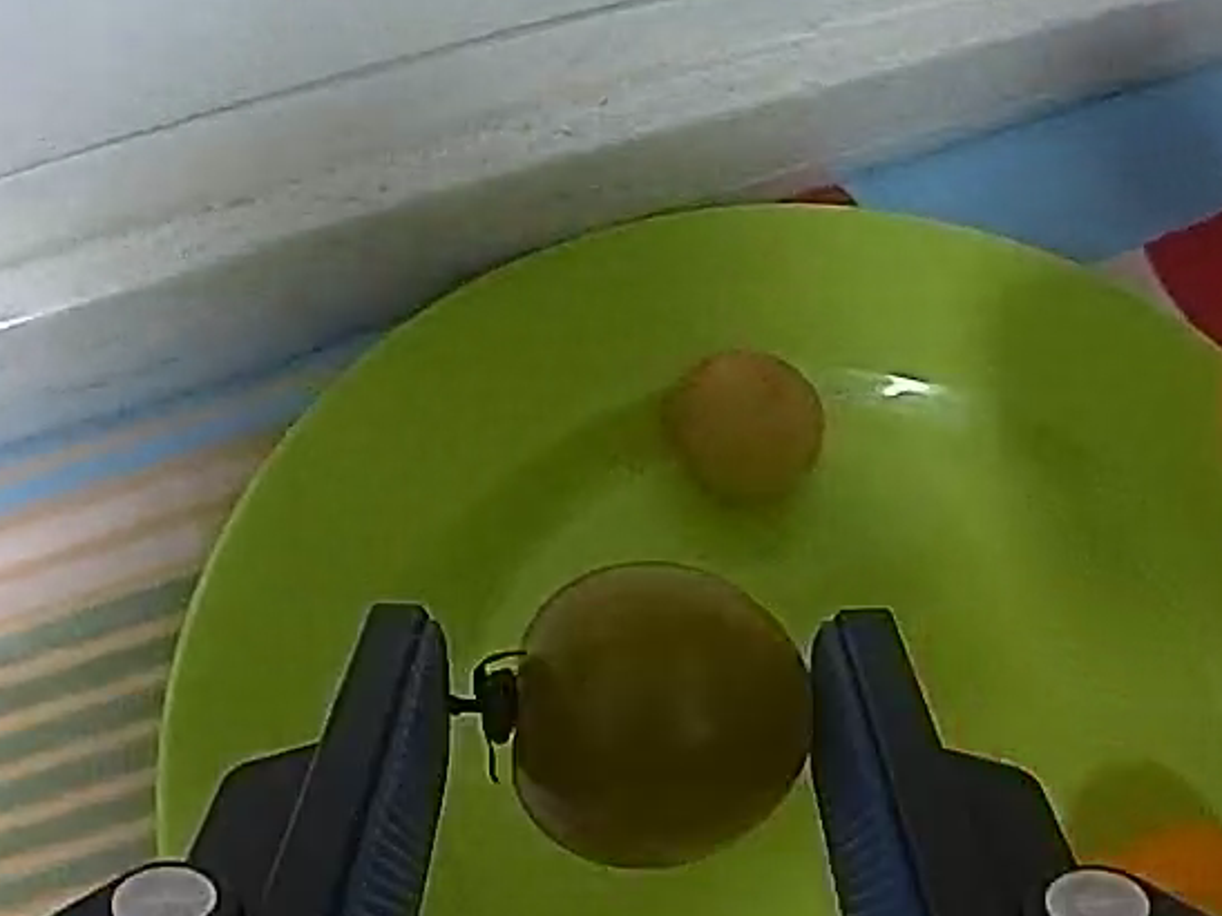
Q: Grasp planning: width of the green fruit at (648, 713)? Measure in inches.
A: 1.0 inches
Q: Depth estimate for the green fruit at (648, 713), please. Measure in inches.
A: 4.2 inches
